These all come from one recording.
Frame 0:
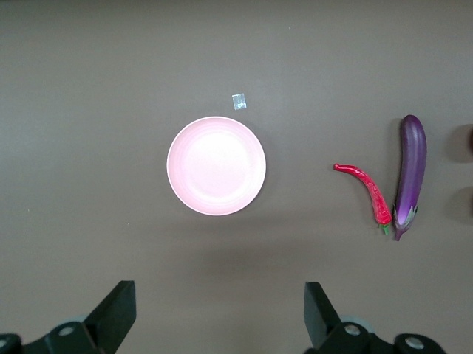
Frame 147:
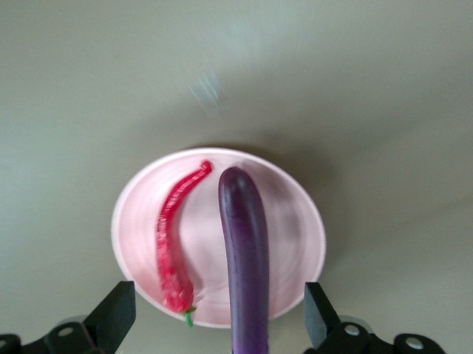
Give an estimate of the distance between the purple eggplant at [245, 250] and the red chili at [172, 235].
7.6 centimetres
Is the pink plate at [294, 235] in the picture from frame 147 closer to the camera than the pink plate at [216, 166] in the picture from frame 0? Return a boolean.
true
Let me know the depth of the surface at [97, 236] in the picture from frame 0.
62.2 centimetres
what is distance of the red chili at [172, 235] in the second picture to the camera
27.4 centimetres
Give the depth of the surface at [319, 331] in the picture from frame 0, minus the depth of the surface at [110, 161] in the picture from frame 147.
-14.8 centimetres
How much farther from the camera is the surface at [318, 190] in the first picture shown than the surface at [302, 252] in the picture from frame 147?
31.8 centimetres
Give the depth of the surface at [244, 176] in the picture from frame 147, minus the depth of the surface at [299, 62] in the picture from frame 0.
-32.8 centimetres
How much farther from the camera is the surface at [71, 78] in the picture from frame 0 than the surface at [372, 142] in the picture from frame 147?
34.6 centimetres
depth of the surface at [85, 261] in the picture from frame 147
31.8 centimetres
